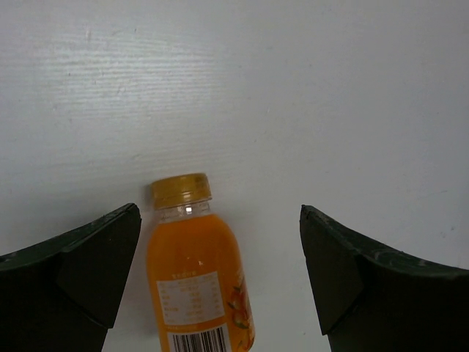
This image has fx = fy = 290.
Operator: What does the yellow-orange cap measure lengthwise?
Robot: 3.6 cm
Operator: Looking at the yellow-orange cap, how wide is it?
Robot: 1.8 cm
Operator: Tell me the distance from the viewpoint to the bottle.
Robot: 16.6 cm
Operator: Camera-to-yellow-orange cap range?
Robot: 18.1 cm
